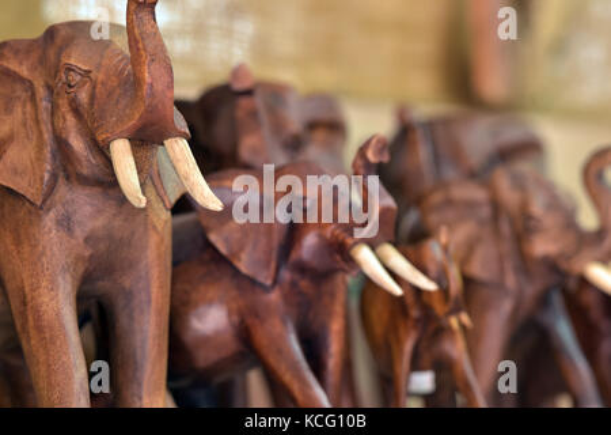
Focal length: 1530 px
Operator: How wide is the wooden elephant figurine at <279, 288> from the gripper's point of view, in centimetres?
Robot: 16.0 cm
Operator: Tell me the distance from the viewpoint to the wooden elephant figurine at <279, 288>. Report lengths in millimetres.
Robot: 860 mm
